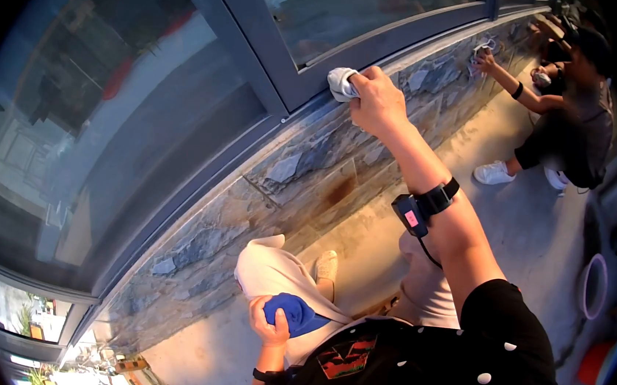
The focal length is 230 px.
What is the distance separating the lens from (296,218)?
2.190 feet

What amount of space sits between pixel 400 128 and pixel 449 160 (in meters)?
0.786

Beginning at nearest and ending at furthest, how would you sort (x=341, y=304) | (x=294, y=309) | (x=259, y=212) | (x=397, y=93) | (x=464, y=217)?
1. (x=464, y=217)
2. (x=397, y=93)
3. (x=294, y=309)
4. (x=259, y=212)
5. (x=341, y=304)

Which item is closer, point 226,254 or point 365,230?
point 226,254

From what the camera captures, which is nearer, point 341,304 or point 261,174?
point 261,174

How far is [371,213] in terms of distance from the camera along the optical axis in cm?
90.5

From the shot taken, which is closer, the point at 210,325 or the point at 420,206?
the point at 420,206

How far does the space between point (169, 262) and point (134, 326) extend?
56.1 cm

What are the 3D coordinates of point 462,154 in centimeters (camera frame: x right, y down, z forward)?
(73.4, -19.1, 88.4)

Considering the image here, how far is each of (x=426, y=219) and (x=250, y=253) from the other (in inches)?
15.13

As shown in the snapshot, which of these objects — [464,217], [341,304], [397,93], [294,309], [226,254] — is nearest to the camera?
[464,217]

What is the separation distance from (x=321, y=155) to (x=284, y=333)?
0.395 metres

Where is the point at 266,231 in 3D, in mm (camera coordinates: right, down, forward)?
(-119, 112, 630)

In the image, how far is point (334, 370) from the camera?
24.2cm

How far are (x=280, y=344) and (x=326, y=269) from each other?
434 mm

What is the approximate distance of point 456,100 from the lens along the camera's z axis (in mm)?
680

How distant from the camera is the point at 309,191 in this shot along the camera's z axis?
59.2cm

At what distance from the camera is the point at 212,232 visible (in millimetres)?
485

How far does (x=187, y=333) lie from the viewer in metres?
0.928

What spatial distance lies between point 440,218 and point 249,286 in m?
0.407

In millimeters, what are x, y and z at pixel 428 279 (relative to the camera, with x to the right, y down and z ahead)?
(237, 169, 375)

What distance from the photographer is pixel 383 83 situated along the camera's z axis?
30.7cm

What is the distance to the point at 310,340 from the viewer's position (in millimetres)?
423
